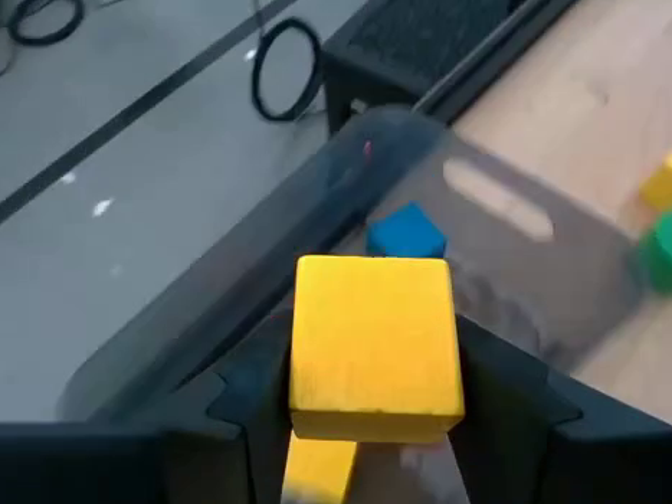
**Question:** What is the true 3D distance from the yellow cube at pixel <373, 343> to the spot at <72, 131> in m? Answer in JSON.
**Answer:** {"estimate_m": 1.69}

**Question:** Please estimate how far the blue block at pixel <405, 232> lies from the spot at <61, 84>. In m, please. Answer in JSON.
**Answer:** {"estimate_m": 1.77}

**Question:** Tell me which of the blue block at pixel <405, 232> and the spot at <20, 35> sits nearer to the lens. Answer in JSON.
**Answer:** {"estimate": "blue block at pixel <405, 232>"}

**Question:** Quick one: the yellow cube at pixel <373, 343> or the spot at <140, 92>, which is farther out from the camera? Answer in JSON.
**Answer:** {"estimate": "spot at <140, 92>"}

